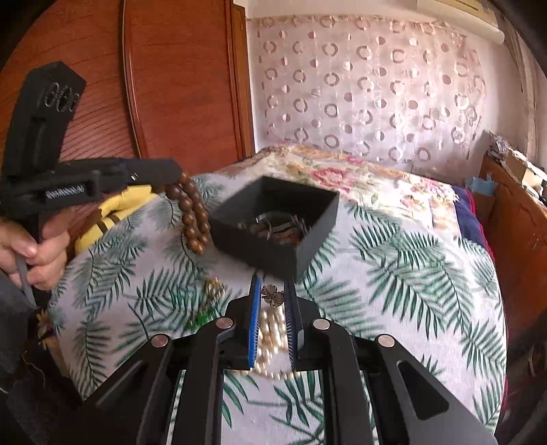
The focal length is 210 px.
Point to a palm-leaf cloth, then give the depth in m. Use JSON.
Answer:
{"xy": [393, 274], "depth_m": 0.223}

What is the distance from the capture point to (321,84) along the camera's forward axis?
160.9 cm

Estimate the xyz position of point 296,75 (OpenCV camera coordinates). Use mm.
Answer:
(232, -1529, 1653)

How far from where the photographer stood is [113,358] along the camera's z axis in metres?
0.147

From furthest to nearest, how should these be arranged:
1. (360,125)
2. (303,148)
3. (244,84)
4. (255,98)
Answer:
(255,98) → (244,84) → (360,125) → (303,148)

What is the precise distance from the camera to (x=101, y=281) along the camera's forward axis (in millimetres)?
234

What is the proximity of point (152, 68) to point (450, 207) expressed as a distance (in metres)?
1.611

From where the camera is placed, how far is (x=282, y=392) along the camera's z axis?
136 mm

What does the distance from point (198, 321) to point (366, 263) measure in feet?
0.676

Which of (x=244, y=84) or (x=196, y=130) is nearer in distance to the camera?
(x=196, y=130)

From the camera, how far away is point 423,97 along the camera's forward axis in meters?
1.186

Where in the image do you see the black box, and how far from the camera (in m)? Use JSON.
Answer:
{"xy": [273, 246], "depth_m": 0.205}

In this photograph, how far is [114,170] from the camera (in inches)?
4.04

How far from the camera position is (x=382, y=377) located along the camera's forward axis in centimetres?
5.1

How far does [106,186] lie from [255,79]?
2.385 meters

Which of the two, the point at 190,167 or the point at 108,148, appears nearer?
the point at 108,148

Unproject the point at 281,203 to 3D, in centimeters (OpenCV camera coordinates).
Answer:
(1.3, -4.2, 32.2)

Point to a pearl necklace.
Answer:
(269,338)

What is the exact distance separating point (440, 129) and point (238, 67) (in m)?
1.733

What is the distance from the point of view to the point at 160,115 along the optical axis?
773 mm
